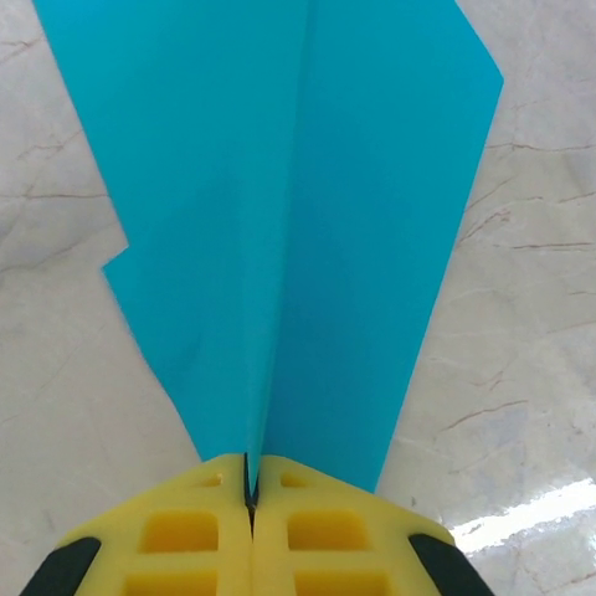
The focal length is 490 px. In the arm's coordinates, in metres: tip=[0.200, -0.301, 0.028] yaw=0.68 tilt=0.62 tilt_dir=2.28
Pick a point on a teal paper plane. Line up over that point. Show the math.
Teal paper plane: at (293, 224)
Where the gripper would land: (253, 470)
Gap right in the image ~ 0.010 m
Gap up in the image ~ 0.055 m
Image right, in the arm's axes = (cos(yaw), sin(yaw)) = (cos(0.68), sin(0.68)) = (0.778, 0.629)
Image up, in the arm's axes = (-sin(yaw), cos(yaw)) = (-0.629, 0.778)
Move = gap right * image right + gap up * image up = 0.010 * (0.778, 0.629) + 0.055 * (-0.629, 0.778) = (-0.027, 0.049) m
New position = tip + move = (0.200, -0.301) + (-0.027, 0.049) = (0.173, -0.252) m
Length of the move = sqrt((-0.027)**2 + 0.049**2) = 0.056 m
Lined up to begin with (within 0.02 m)? 0.056 >= 0.02, so no
